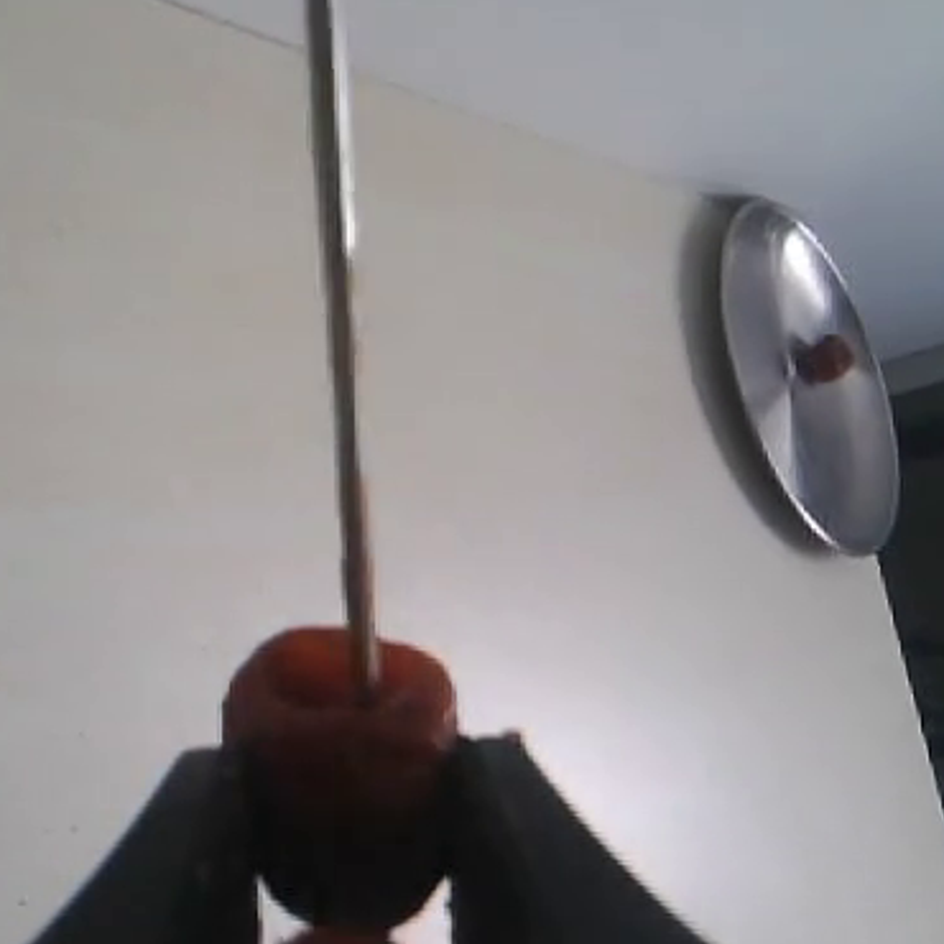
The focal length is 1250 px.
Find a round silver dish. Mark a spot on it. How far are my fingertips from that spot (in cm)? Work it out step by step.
Where the fingertips would meet: pixel (347, 835), depth ≈ 12.0 cm
Round silver dish: pixel (802, 361), depth ≈ 73.6 cm
Forward = object depth - fingertip depth = 73.6 - 12.0 = 61.6 cm
Right of the fingertips ≈ 27.4 cm
Down from the fingertips ≈ -11.4 cm
Total distance = √(forward² + right² + down²) = √(61.6² + 27.4² + (-11.4)²) = 68.4 cm
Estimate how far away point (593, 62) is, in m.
0.516
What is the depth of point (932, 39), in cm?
57.1
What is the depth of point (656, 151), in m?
0.625
